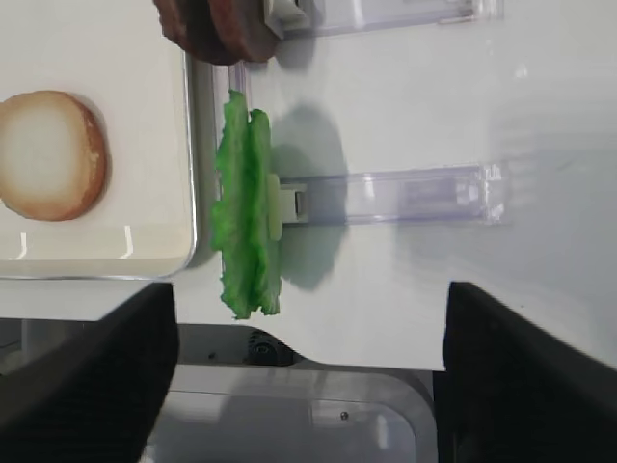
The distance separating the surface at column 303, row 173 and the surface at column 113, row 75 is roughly 161 millimeters.
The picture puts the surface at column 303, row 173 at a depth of 320 millimeters.
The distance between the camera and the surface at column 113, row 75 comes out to 348 millimeters.
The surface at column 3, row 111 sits 350 millimeters from the camera.
